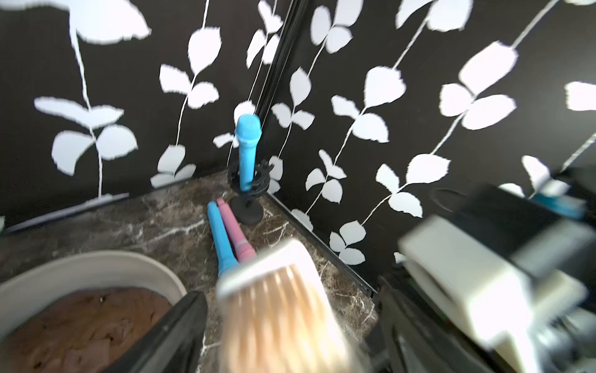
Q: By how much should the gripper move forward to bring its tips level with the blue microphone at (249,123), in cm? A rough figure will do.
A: 32 centimeters.
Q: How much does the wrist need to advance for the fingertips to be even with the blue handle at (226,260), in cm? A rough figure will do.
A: 28 centimeters.
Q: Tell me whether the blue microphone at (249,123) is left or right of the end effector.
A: Left.
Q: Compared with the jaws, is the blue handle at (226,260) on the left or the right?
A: Left.
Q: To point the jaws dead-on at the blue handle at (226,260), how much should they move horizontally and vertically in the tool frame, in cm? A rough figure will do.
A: 15 centimeters left, then 28 centimeters down.
